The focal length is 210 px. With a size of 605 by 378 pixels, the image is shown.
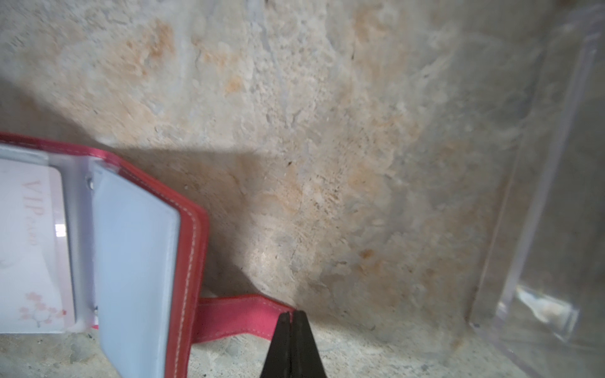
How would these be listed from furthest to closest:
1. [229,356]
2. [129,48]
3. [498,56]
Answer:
[229,356], [129,48], [498,56]

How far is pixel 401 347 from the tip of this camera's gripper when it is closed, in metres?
0.054

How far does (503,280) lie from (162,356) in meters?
0.141

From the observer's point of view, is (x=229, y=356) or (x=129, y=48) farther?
(x=229, y=356)

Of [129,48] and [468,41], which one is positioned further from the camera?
[129,48]

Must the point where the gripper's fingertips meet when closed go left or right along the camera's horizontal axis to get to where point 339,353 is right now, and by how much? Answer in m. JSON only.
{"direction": "right", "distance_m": 0.025}

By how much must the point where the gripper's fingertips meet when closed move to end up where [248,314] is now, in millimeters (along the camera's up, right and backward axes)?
(-2, -21, -13)

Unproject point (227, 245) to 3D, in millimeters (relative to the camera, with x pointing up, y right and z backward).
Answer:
(-19, -31, -102)

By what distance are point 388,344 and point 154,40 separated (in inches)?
6.30

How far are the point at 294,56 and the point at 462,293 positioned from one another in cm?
11.1

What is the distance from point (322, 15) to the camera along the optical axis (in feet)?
0.241

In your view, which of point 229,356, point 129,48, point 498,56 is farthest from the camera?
point 229,356

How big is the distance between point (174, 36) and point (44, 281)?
0.118m

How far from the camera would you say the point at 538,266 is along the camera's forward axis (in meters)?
0.080

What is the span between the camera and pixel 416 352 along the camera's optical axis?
0.321 feet

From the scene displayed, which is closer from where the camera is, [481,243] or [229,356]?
[481,243]

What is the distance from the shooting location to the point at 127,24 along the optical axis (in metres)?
0.086

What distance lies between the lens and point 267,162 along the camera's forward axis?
0.293 ft

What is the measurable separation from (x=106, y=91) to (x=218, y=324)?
114 millimetres

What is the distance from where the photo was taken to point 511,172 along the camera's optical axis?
2.93 inches

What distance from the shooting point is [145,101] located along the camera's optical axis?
0.303 ft

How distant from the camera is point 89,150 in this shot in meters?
0.100

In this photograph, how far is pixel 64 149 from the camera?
0.338 ft

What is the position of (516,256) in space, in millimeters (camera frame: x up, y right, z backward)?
(-18, 85, -80)

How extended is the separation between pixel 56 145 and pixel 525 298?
218 millimetres

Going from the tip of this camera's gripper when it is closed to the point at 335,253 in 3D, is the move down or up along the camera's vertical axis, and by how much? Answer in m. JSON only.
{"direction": "up", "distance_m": 0.030}

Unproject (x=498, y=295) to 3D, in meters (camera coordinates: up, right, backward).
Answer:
(-0.034, 0.083, -0.085)
